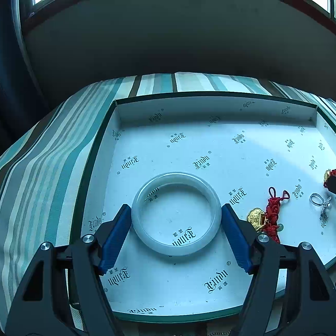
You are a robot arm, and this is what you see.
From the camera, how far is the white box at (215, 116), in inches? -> 7.7 inches
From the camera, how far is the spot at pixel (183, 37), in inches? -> 16.7 inches
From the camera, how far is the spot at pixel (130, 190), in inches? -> 5.6 inches
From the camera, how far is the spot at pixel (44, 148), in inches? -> 8.5 inches
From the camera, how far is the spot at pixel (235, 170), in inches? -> 5.8 inches
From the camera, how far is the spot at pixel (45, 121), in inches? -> 11.8 inches
